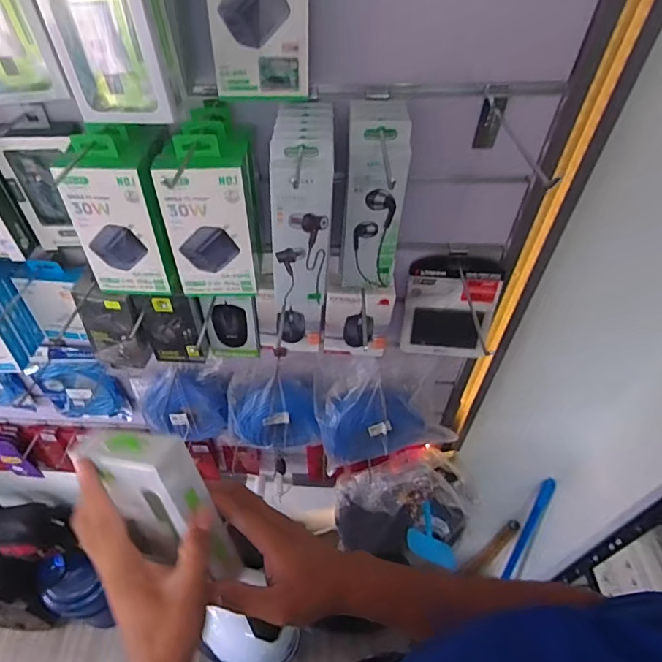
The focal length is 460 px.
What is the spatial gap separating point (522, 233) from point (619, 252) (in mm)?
273

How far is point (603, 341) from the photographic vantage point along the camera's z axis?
0.947m

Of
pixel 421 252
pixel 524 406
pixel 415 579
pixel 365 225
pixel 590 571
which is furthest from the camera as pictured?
pixel 524 406

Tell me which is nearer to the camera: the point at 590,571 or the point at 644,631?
the point at 644,631

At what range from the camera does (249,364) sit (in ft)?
2.654

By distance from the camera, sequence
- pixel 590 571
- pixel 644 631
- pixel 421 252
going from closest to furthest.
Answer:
pixel 644 631, pixel 421 252, pixel 590 571

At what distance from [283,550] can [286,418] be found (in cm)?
45.0

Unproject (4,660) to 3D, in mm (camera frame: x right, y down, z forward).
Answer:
(-1149, 1158, 1506)

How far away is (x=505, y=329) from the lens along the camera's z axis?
75.9cm

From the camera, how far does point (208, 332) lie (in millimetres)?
715

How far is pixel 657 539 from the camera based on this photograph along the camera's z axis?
2.955 ft

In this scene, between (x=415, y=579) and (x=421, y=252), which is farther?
(x=421, y=252)

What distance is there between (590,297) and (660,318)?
133mm

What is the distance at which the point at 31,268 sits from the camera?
2.059 feet

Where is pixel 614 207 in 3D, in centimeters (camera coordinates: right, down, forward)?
(43.3, -19.1, 75.3)

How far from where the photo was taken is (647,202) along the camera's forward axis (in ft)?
2.240

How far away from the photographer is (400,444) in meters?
0.895

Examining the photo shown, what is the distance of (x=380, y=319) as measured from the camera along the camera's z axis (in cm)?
68.8

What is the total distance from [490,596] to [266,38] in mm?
546

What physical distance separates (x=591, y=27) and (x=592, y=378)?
763 millimetres

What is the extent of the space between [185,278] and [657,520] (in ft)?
3.047

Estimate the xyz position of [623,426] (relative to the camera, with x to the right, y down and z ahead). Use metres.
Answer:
(0.622, 0.206, 1.045)
